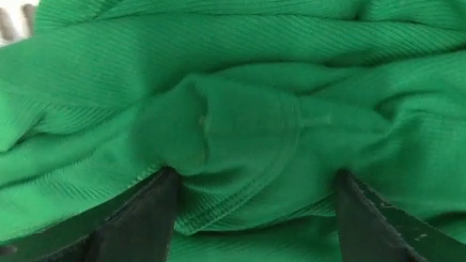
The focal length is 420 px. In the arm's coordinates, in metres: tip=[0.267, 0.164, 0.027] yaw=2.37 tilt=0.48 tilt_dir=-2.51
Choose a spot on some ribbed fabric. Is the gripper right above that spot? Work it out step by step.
Ribbed fabric: at (429, 54)
Where the gripper would land: (255, 178)
Offset right in the image ~ 0.056 m
Offset up in the image ~ 0.044 m
Image right, in the arm's axes = (cos(yaw), sin(yaw)) = (cos(2.37), sin(2.37)) = (-0.717, 0.697)
Image up, in the arm's axes = (-sin(yaw), cos(yaw)) = (-0.697, -0.717)
Move = offset right * image right + offset up * image up = 0.056 * (-0.717, 0.697) + 0.044 * (-0.697, -0.717) = (-0.071, 0.007) m
Target = tip + move = (0.267, 0.164) + (-0.071, 0.007) = (0.196, 0.171) m
Distance to move = sqrt((-0.071)**2 + 0.007**2) = 0.071 m
Lined up (within 0.02 m)? 0.071 >= 0.02, so no
